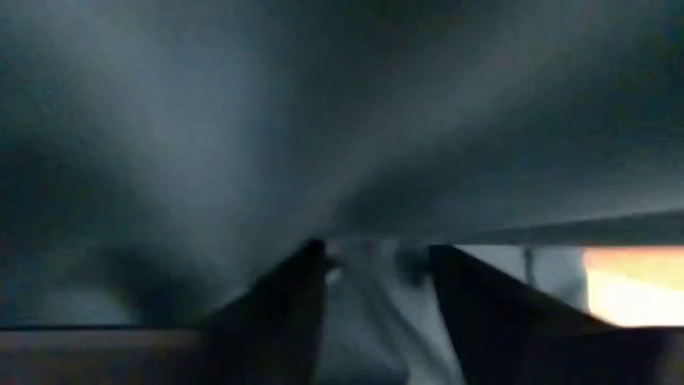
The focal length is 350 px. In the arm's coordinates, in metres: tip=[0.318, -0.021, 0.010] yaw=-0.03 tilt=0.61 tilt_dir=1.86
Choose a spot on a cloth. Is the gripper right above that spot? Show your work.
Cloth: pixel (322, 160)
Spot straight below the gripper: (377, 252)
Gap right in the picture ≈ -0.014 m
Gap up in the picture ≈ 0.026 m
Picture right, in the arm's axes = (cos(yaw), sin(yaw)) = (cos(-0.03), sin(-0.03)) = (1.000, -0.030)
Picture up, in the arm's axes = (-sin(yaw), cos(yaw)) = (0.030, 1.000)
Move = gap right · picture right + gap up · picture up = -0.014 · (1.000, -0.030) + 0.026 · (0.030, 1.000) = (-0.013, 0.026) m
Goal = tip + move = (0.318, -0.021) + (-0.013, 0.026) = (0.305, 0.005) m
Length of the move = √((-0.013)² + 0.026²) = 0.029 m
Lined up (within 0.02 m)? 0.029 ≥ 0.02, so no
